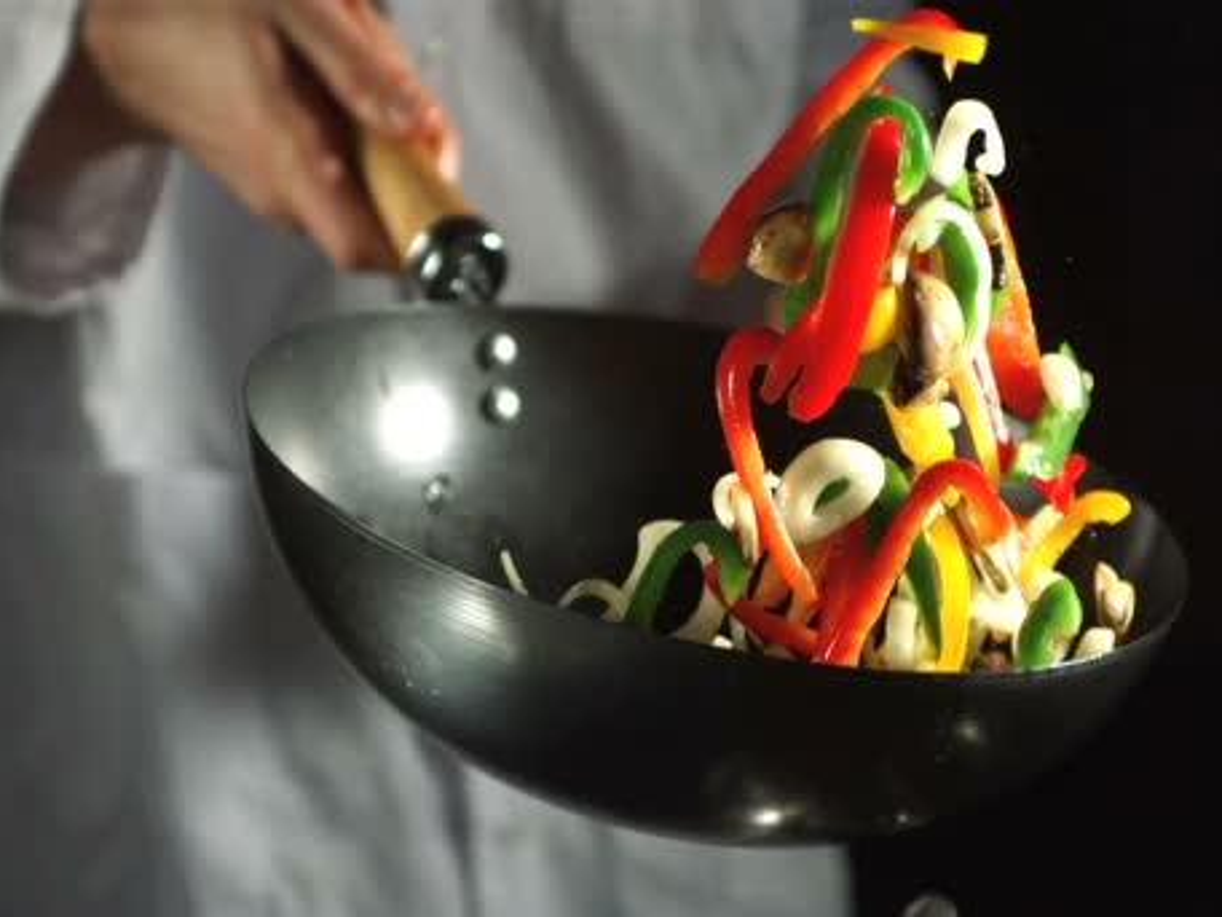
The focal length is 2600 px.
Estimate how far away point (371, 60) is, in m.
1.12
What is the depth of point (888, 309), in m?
0.80
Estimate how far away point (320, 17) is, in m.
1.15
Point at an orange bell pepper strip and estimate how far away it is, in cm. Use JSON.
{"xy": [1014, 339], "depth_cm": 86.3}
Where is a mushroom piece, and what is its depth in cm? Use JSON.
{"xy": [928, 341], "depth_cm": 79.0}
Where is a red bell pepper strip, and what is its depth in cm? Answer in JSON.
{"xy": [853, 274], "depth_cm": 79.0}
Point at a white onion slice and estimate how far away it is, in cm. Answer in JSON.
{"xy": [821, 478], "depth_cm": 84.2}
